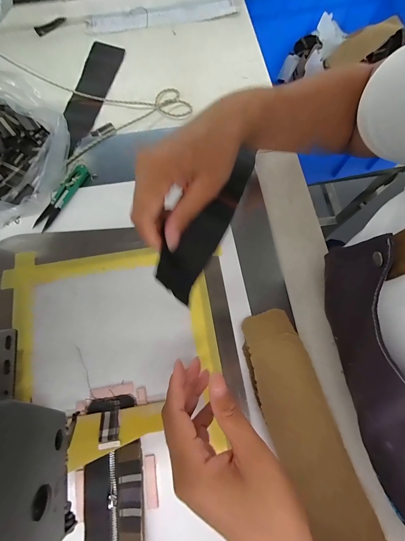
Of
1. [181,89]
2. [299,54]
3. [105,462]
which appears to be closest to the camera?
[105,462]

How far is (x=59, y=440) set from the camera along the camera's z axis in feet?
0.48

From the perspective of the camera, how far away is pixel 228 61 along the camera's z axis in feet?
1.40

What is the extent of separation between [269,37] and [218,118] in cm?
58.2

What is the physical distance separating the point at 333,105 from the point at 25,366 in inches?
17.90

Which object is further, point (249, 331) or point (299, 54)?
point (299, 54)

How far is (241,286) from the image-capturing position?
294 mm

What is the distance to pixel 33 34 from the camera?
0.44 meters

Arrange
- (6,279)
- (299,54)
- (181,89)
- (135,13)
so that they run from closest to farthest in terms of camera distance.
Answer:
1. (6,279)
2. (181,89)
3. (135,13)
4. (299,54)

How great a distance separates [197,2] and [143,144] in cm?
35.3

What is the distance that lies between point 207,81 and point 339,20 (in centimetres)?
42.4

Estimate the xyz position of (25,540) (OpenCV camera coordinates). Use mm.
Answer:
(-84, 128, 115)

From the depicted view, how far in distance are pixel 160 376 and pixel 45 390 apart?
12.5cm

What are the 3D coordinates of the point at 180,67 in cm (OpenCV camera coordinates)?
(-3.8, -35.5, 42.2)

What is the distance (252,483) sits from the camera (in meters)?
0.16

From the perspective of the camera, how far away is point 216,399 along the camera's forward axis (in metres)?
0.18

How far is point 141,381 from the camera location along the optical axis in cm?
26.3

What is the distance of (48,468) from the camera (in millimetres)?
133

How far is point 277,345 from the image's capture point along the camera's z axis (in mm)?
262

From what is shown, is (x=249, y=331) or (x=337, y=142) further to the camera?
(x=337, y=142)

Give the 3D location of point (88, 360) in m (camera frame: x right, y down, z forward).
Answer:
(-0.128, 0.100, 0.269)

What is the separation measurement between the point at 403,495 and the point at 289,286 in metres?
0.19

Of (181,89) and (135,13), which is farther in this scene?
(135,13)
